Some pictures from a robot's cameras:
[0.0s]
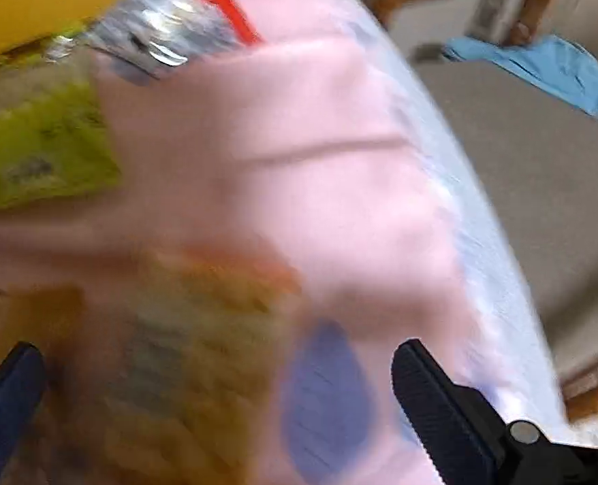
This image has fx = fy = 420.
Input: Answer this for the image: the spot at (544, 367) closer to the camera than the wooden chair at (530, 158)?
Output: Yes.
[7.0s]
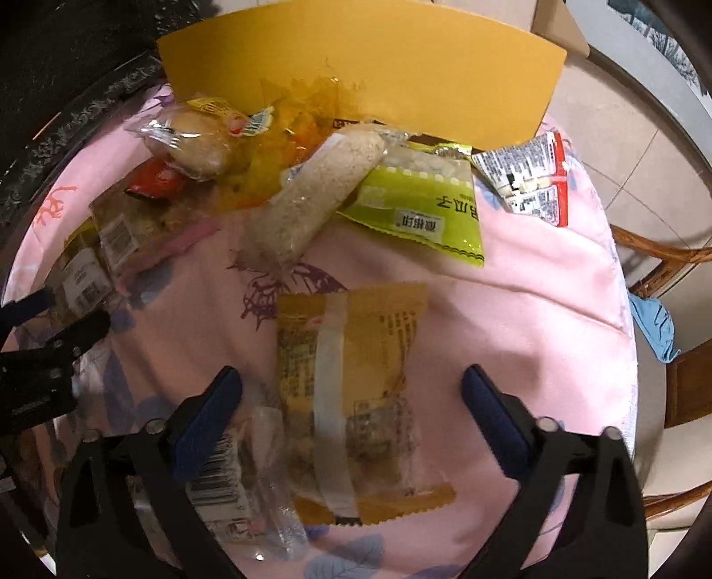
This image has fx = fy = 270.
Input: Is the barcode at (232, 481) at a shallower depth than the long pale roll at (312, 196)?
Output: Yes.
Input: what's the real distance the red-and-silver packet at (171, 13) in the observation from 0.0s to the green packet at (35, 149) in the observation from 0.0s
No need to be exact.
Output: Around 87 mm.
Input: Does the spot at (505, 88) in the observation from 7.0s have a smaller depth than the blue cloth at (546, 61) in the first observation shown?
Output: Yes.
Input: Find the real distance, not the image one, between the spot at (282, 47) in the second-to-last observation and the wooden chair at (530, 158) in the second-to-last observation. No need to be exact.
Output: Around 453 mm.
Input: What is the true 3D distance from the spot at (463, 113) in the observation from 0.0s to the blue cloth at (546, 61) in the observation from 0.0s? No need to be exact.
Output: Around 242 mm.
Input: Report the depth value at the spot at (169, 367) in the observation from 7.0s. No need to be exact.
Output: Around 111 mm.
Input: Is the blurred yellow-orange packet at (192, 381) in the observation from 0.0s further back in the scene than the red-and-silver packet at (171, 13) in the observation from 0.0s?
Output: No.
